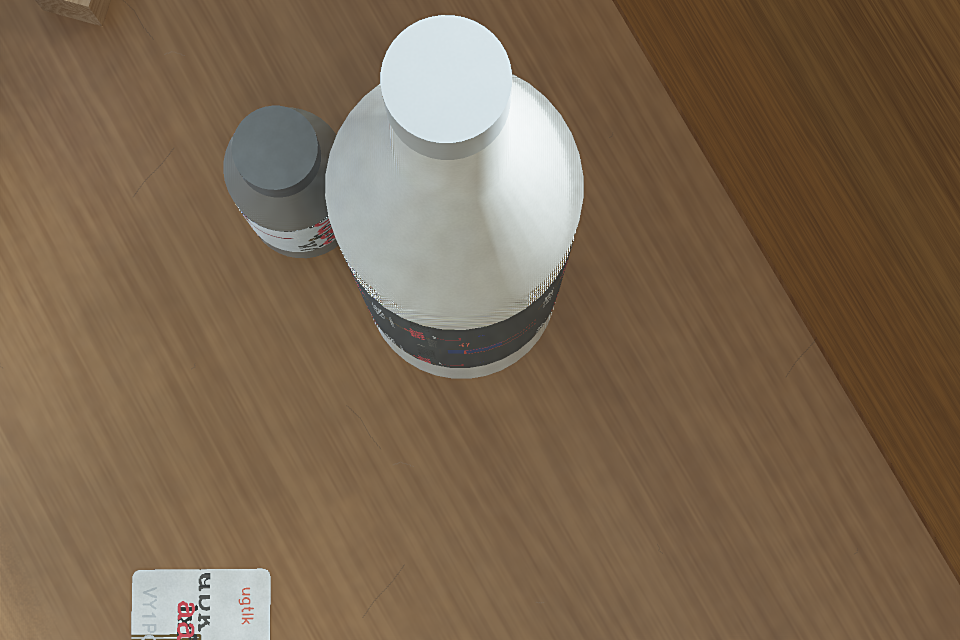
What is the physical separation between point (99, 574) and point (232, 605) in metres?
0.05

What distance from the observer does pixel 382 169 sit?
46.2cm

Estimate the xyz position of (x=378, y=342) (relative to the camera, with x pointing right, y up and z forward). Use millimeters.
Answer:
(-40, -9, 687)

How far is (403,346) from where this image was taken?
2.063 feet

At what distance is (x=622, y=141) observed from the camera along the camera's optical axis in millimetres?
698

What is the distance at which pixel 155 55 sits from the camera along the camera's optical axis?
703 millimetres

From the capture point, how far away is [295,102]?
70.1cm

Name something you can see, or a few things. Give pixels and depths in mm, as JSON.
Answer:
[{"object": "bottle", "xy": [283, 179], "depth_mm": 597}]

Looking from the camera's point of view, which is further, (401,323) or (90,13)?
(90,13)

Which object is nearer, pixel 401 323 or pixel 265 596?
pixel 401 323

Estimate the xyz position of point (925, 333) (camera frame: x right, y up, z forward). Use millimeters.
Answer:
(188, -6, 727)

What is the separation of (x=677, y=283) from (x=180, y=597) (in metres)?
0.23

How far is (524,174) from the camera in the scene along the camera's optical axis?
465 millimetres

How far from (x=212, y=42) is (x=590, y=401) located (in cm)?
21.2

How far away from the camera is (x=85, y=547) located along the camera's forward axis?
0.68 m

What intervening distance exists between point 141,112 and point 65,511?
0.535 ft

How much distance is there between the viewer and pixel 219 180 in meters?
0.70

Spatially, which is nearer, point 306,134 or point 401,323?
point 401,323
